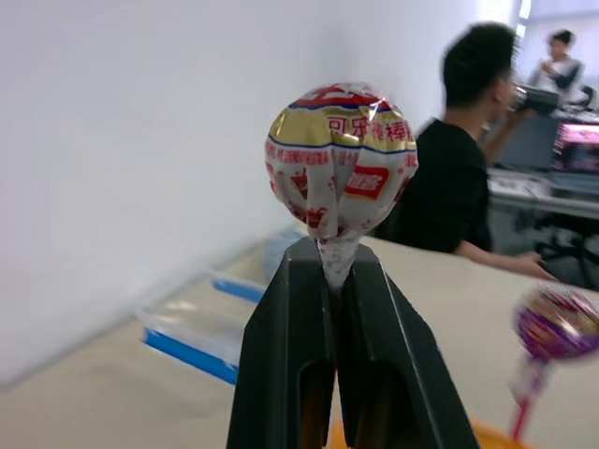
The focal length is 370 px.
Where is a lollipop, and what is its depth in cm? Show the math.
Location: (341, 159)
Edges: (303, 96), (380, 223)
Size in the image = √((380 − 303)² + (223 − 96)²) = 149 px
Actual size ≈ 2.9 cm
Depth = focal length × actual size / size in the image = 370 × 2.9 / 149 = 7.2 cm
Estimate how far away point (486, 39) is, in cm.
87.3
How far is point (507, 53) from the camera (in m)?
0.874
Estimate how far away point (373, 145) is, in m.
0.067
